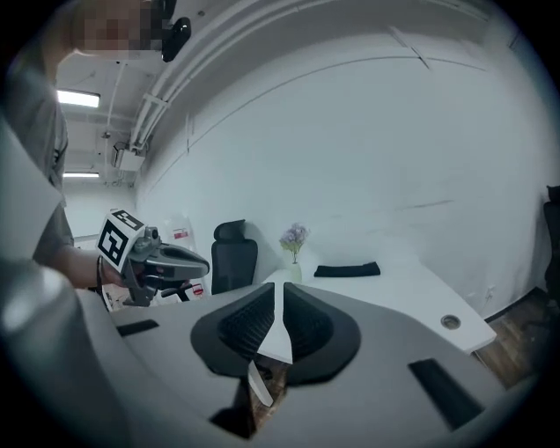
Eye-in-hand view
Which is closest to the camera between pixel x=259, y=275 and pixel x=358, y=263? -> pixel x=358, y=263
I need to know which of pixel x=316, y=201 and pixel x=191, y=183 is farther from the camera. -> pixel x=191, y=183
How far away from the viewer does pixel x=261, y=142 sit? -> about 882 mm
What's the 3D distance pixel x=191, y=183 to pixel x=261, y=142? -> about 1000 mm
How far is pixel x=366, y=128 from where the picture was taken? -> about 578 mm
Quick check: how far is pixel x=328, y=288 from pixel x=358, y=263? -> about 271 mm
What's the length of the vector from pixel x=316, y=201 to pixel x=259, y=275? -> about 723 mm
